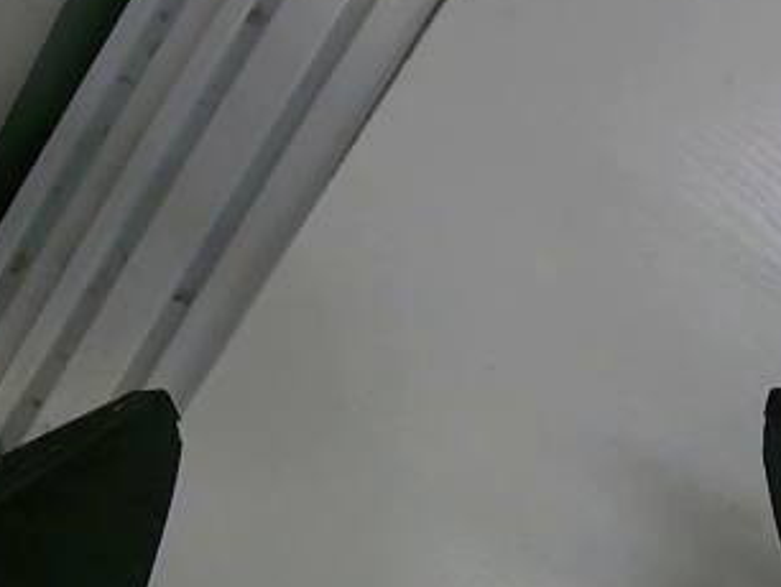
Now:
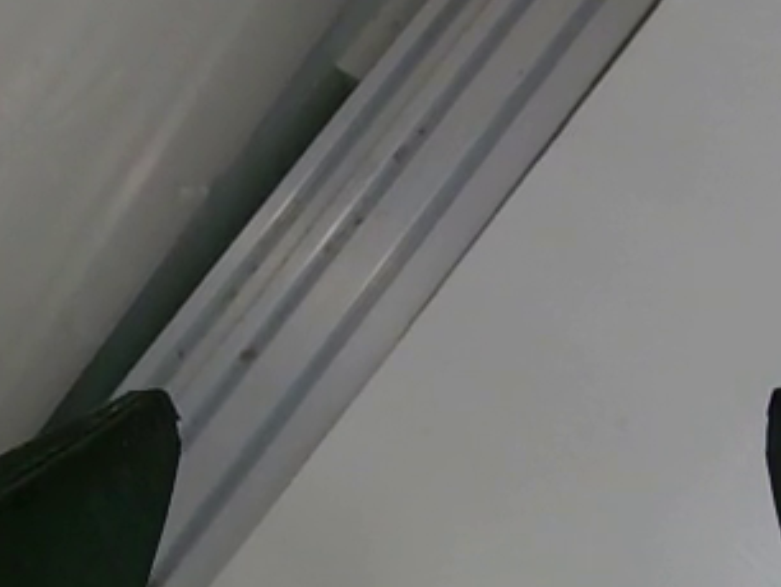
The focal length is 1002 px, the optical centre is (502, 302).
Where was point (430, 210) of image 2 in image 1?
out of view
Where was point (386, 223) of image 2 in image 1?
out of view
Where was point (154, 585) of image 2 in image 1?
[185, 299]
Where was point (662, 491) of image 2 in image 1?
[771, 162]
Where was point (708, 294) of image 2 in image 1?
out of view
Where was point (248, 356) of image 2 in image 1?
[257, 17]
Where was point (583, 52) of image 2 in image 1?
out of view
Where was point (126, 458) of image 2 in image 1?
on the gripper
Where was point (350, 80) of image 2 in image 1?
out of view
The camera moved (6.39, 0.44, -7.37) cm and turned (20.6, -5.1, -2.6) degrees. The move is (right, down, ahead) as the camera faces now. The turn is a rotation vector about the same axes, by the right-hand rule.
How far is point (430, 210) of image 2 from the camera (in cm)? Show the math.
Same point in image 1: out of view, so can't triangulate
Depth ≈ 48.6 cm
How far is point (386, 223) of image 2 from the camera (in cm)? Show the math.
Same point in image 1: out of view, so can't triangulate
Depth ≈ 48.5 cm
